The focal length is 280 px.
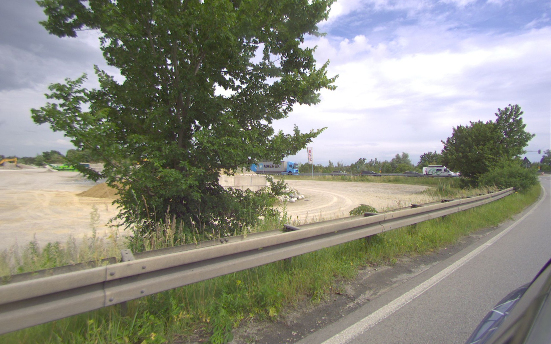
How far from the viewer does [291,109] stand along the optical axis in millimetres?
5211

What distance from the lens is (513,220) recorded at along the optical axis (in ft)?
28.1

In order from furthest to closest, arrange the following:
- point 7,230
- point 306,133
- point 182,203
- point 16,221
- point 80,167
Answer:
point 16,221 > point 7,230 > point 306,133 > point 182,203 > point 80,167

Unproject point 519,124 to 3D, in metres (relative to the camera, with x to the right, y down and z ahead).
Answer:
(28.06, -4.84, 32.24)

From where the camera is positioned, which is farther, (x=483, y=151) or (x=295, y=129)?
(x=483, y=151)

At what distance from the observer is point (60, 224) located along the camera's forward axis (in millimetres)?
15614

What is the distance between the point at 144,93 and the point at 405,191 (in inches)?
1533

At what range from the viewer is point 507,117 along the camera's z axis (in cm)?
3300

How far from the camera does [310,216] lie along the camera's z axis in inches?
732

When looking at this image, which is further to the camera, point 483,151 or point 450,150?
point 450,150

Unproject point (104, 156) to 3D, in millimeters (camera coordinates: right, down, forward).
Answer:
(-2270, -162, 3858)

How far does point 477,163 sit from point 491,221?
29949 mm

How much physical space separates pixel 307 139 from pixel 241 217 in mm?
12570

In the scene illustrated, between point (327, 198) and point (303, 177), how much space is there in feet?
134

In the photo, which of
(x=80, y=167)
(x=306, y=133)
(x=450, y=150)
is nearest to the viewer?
(x=80, y=167)

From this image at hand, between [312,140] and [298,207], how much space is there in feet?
55.4

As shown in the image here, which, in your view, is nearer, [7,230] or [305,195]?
[7,230]

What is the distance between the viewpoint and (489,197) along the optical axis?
9.72 meters

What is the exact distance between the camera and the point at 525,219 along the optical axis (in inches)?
346

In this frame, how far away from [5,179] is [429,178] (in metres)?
81.6

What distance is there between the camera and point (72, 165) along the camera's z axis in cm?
428

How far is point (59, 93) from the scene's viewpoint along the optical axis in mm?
3607

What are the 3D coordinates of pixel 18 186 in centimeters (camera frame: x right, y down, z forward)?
(-3489, 234, 3919)
